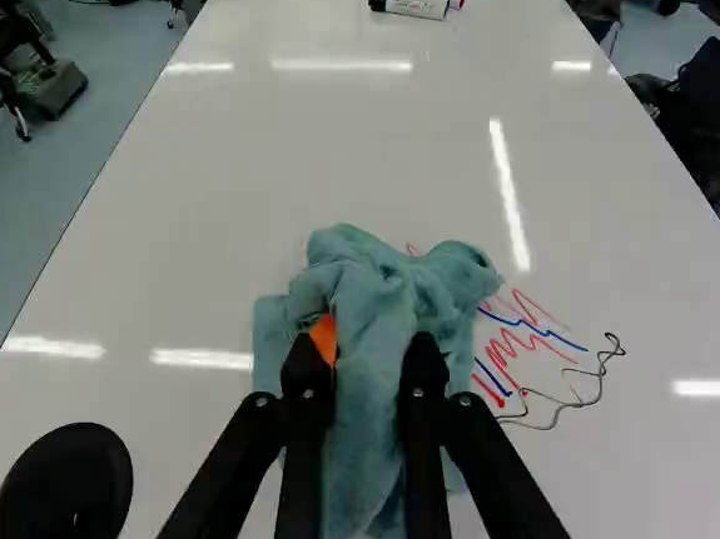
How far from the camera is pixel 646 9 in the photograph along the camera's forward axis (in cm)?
222.1

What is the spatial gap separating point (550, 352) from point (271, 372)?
0.19m

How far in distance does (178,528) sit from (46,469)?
179mm

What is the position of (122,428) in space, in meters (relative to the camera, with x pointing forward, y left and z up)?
(0.189, 0.154, -0.103)

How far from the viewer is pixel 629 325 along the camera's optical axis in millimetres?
219

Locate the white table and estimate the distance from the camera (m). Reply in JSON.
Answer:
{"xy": [224, 263], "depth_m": 0.249}

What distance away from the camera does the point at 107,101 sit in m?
1.69

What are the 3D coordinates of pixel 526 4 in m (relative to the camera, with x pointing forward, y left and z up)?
(0.479, -0.270, 0.431)

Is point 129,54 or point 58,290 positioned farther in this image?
point 129,54

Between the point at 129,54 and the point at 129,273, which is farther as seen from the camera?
the point at 129,54

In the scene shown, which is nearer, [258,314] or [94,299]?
[258,314]

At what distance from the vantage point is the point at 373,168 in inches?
11.88

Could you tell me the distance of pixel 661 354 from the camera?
0.21 metres

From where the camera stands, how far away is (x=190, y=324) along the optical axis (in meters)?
0.22

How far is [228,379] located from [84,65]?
9.173ft

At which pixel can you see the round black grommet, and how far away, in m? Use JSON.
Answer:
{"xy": [63, 493], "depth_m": 0.170}

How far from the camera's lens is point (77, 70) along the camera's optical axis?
1.67 meters

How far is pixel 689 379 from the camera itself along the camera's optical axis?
0.20m

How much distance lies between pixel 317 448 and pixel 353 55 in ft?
1.52
